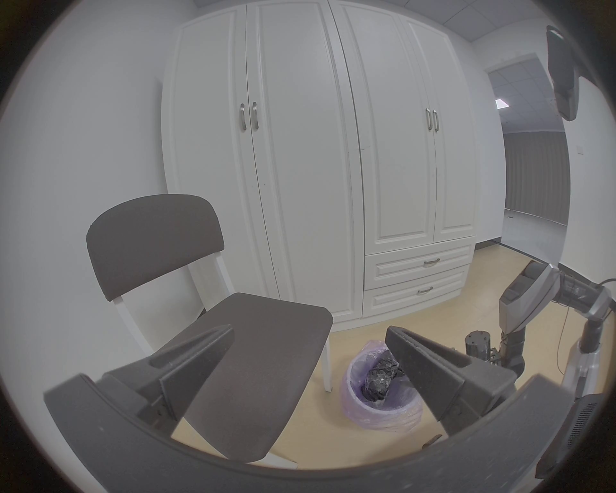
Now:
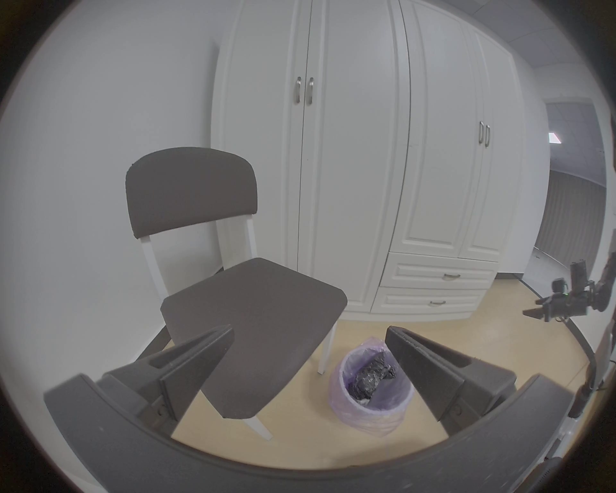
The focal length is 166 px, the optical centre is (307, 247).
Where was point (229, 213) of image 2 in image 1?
[197, 255]
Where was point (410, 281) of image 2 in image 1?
[392, 277]
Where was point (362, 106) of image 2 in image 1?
[307, 121]
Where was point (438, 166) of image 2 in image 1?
[393, 162]
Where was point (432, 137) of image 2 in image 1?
[381, 136]
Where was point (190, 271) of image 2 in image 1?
[173, 319]
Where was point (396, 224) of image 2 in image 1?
[365, 228]
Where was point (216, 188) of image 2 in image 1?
[178, 233]
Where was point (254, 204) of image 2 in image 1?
[220, 241]
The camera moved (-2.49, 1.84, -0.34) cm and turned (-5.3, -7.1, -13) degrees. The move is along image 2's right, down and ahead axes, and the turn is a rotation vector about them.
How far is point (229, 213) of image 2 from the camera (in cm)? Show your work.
Same point in image 1: (197, 255)
Lens distortion: too large to triangulate
Estimated depth ≈ 47.8 cm
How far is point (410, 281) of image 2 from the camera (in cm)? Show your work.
Same point in image 1: (392, 277)
Lens distortion: too large to triangulate
Estimated depth ≈ 73.2 cm
